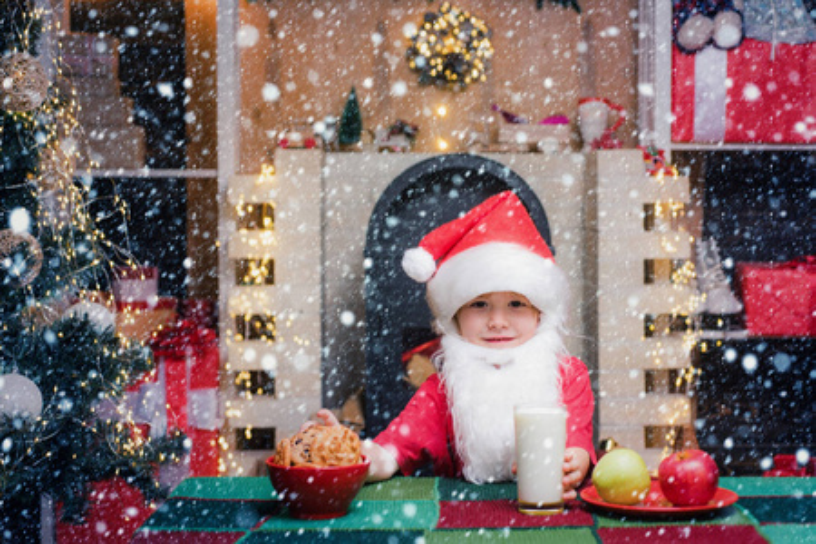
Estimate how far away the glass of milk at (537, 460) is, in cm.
111.8
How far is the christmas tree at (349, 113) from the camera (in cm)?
291.0
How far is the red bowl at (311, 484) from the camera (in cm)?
106.7
